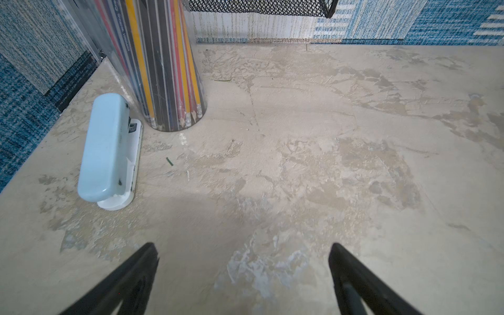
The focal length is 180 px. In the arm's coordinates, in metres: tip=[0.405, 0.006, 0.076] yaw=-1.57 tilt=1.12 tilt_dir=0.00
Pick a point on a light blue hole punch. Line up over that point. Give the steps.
Light blue hole punch: pixel (109, 147)
Spot straight below the gripper: (244, 267)
Gap right in the picture ≈ -0.125 m
Gap up in the picture ≈ 0.084 m
Picture right, in the arm's axes = (cos(yaw), sin(yaw)) = (cos(-1.57), sin(-1.57)) = (0.001, -1.000)
Picture up, in the arm's axes = (-sin(yaw), cos(yaw)) = (1.000, 0.001)
Move = gap right × picture right + gap up × picture up = -0.125 × (0.001, -1.000) + 0.084 × (1.000, 0.001) = (0.084, 0.125) m
Goal = tip + move = (0.405, 0.006) + (0.084, 0.125) = (0.489, 0.131) m
Distance to move = √(0.084² + 0.125²) = 0.151 m
Lined up before the move (within 0.02 m)? 0.151 ≥ 0.02, so no
